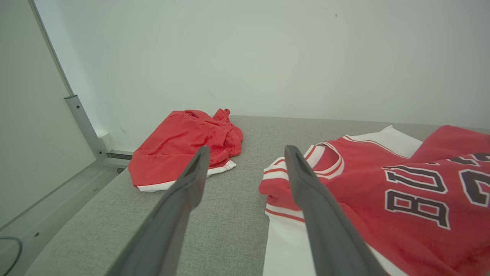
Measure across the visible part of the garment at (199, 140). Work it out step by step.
Real size ~ 21.4 cm
Opposite edges: (129, 163), (239, 128)
Apparent size = sqrt((239 - 129)**2 + (163 - 128)**2) = 115 px
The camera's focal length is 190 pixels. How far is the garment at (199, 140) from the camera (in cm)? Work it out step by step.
Depth = focal length * real size / apparent size = 190 * 21.4 / 115 = 35.4 cm
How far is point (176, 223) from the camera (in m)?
0.067
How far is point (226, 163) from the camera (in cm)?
30.7
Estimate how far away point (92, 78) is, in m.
0.764
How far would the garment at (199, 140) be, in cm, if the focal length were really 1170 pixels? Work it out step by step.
Depth = focal length * real size / apparent size = 1170 * 21.4 / 115 = 217.7 cm
